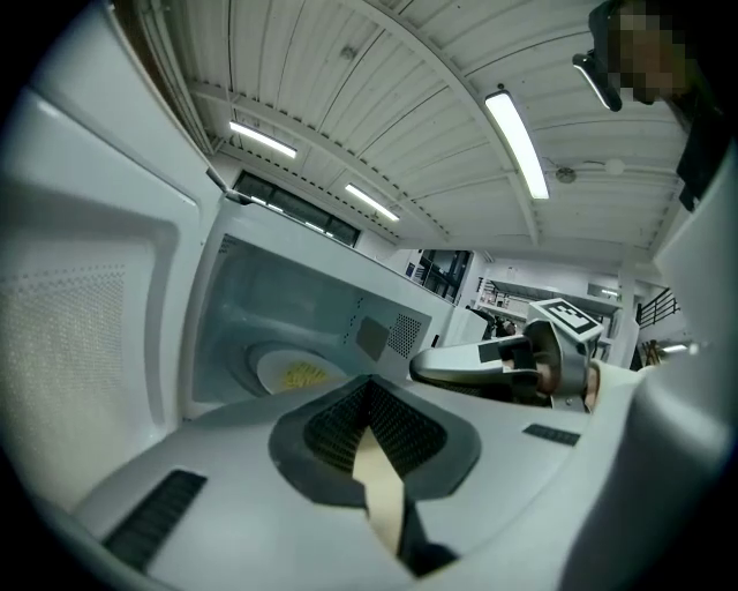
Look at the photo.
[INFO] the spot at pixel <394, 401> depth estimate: 7.9 centimetres
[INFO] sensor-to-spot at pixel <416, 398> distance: 7.4 centimetres
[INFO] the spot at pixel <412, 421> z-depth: 6.7 centimetres
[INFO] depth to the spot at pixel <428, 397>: 7.4 centimetres
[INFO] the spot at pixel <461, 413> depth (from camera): 5.9 centimetres
